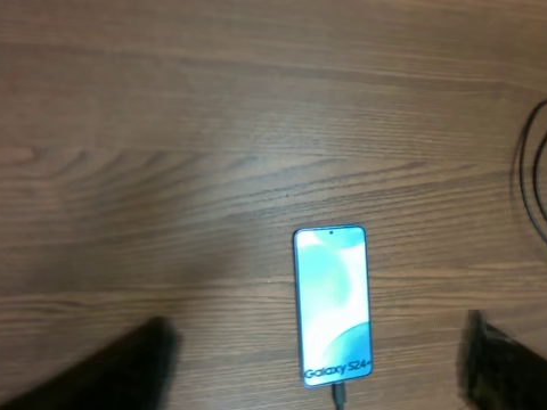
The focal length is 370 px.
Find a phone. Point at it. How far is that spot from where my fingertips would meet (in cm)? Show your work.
Where the fingertips would meet: at (319, 336), depth ≈ 9.5 cm
Phone: at (331, 248), depth ≈ 37.3 cm
Ahead = object depth − fingertip depth = 37.3 − 9.5 = 27.8 cm
Right of the fingertips ≈ 0.9 cm
Down from the fingertips ≈ 1.0 cm
Straight-line distance = √(ahead² + right² + down²) = √(27.8² + 0.9² + 1.0²) = 27.8 cm
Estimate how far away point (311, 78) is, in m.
0.380
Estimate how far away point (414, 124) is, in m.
0.414
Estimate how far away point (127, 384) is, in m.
0.074
